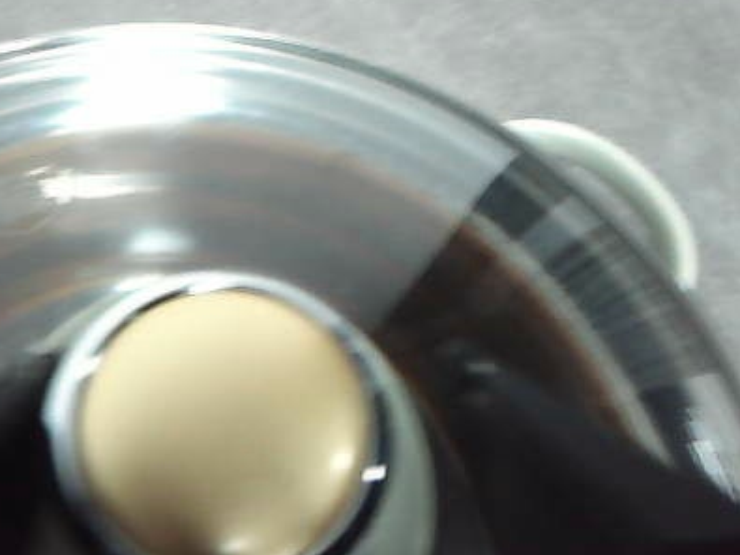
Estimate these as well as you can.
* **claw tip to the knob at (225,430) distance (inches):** 0.9
